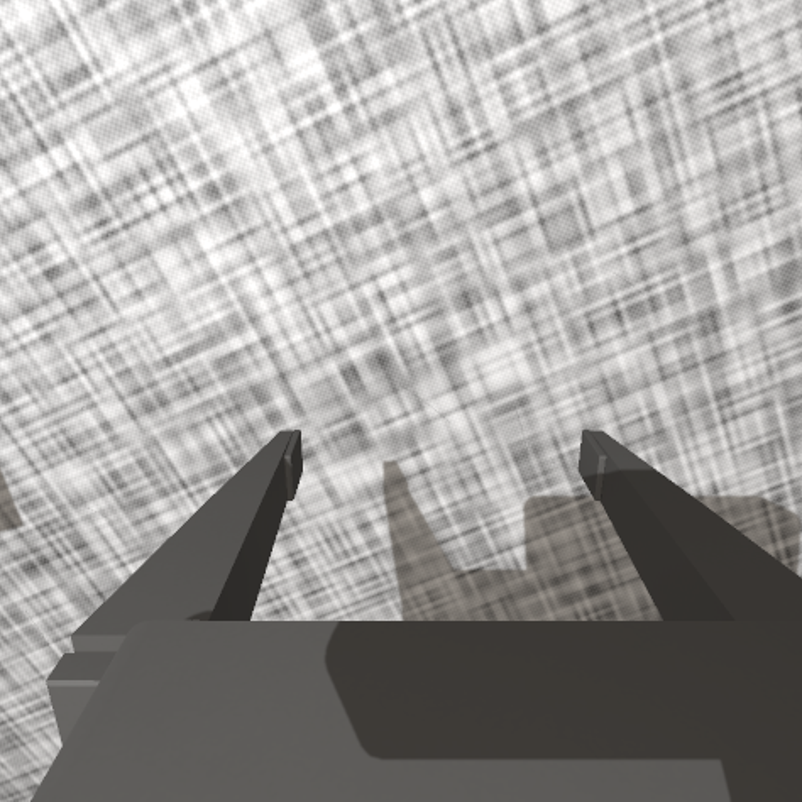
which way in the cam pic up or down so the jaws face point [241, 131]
up
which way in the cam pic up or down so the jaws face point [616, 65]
up
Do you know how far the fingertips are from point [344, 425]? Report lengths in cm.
approximately 9 centimeters
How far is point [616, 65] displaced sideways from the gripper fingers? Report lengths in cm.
6 centimeters to the right
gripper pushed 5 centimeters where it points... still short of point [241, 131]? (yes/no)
yes
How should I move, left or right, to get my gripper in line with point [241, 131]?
left
